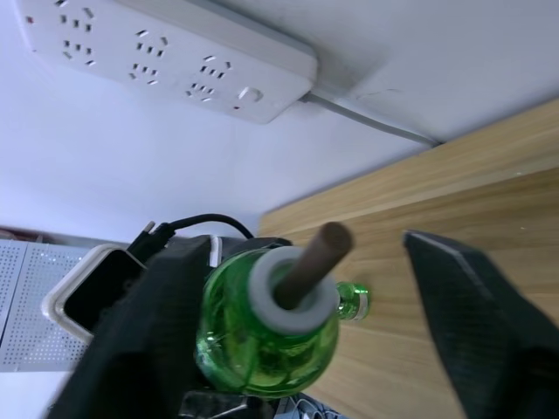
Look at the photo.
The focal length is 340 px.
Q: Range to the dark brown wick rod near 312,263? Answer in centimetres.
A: 8.1cm.
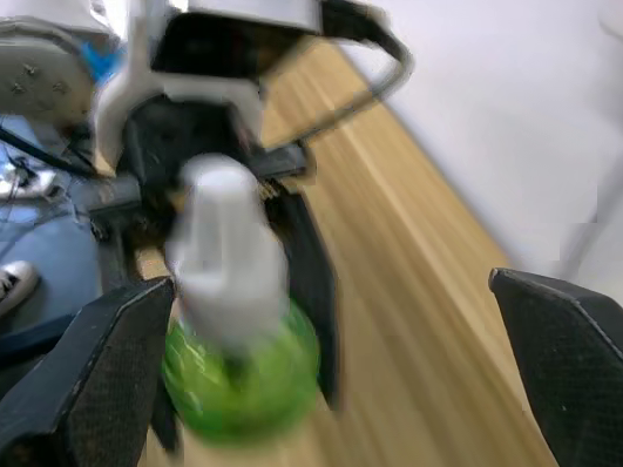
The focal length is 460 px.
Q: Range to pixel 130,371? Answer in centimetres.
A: 7.5cm.
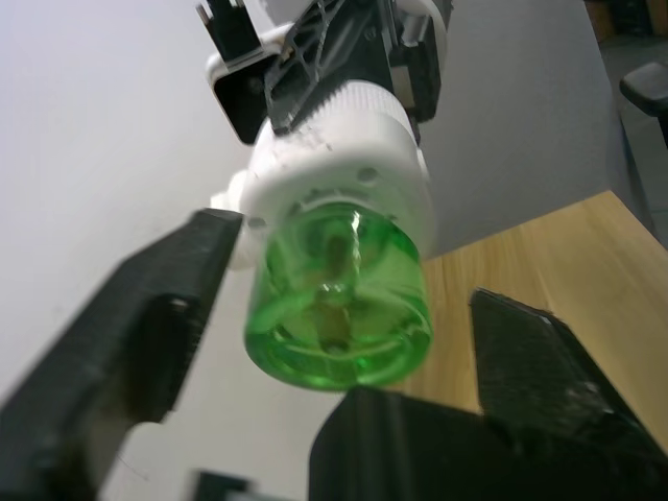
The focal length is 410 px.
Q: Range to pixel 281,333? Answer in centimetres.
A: 10.4cm.
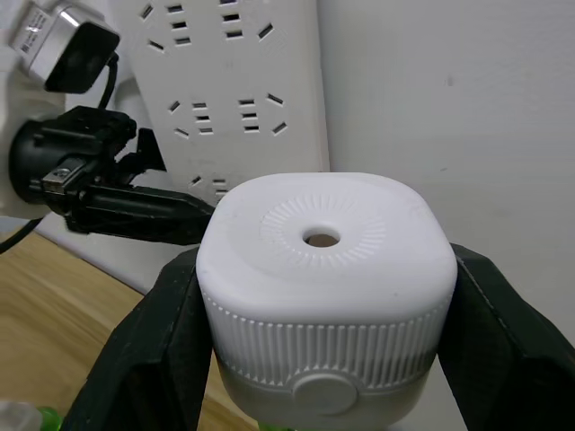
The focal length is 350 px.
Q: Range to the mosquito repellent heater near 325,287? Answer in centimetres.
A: 6.6cm.
